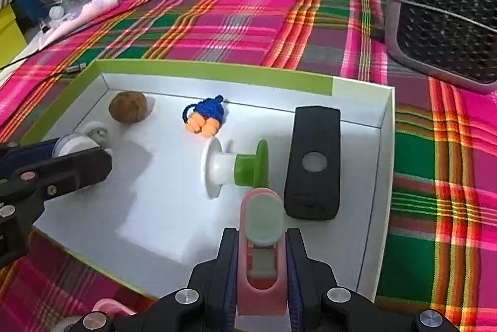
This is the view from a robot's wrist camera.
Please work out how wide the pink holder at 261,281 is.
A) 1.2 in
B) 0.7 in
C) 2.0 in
B
